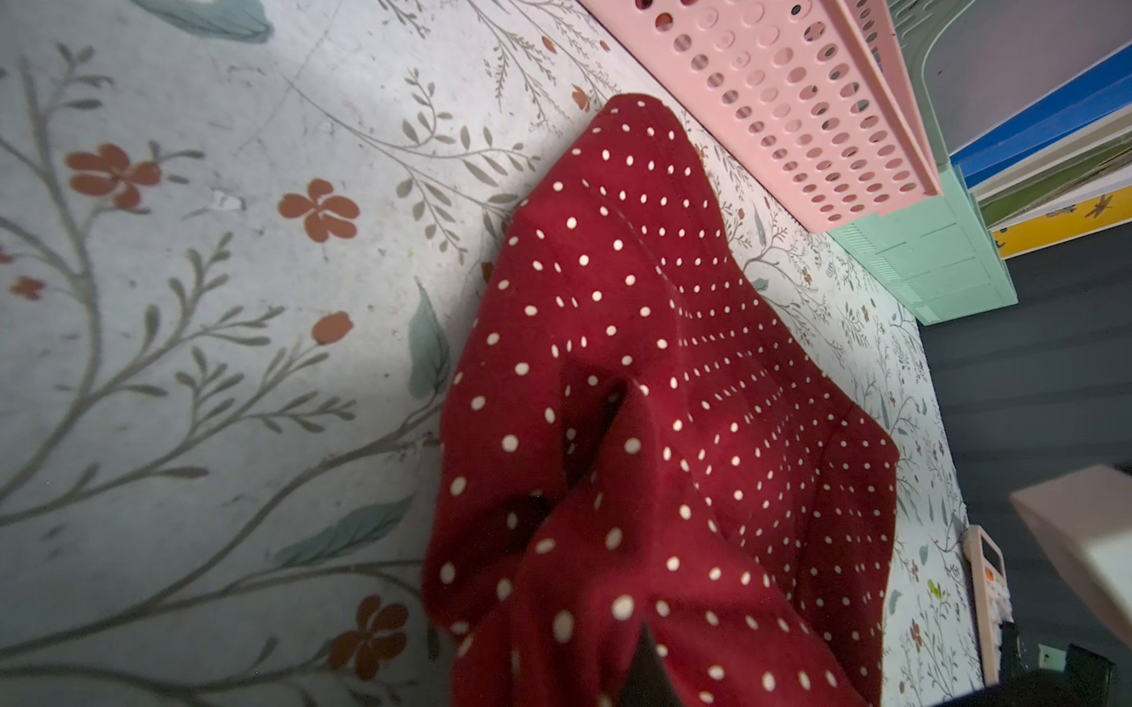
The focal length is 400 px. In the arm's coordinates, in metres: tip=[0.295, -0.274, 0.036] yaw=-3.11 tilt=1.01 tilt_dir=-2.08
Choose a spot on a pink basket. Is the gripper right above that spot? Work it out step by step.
Pink basket: pixel (772, 67)
Going straight down, the gripper lands at: (517, 566)
Offset right in the picture ≈ 0.113 m
Offset up in the picture ≈ 0.218 m
Picture right, in the arm's axes = (cos(yaw), sin(yaw)) = (cos(-3.11), sin(-3.11)) = (-1.000, -0.032)
Picture up, in the arm's axes = (-sin(yaw), cos(yaw)) = (0.032, -1.000)
Move = offset right * picture right + offset up * picture up = 0.113 * (-1.000, -0.032) + 0.218 * (0.032, -1.000) = (-0.106, -0.222) m
Goal = tip + move = (0.295, -0.274) + (-0.106, -0.222) = (0.189, -0.496) m
Distance to move = sqrt((-0.106)^2 + (-0.222)^2) = 0.246 m
Lined up (within 0.02 m)? 0.246 >= 0.02, so no
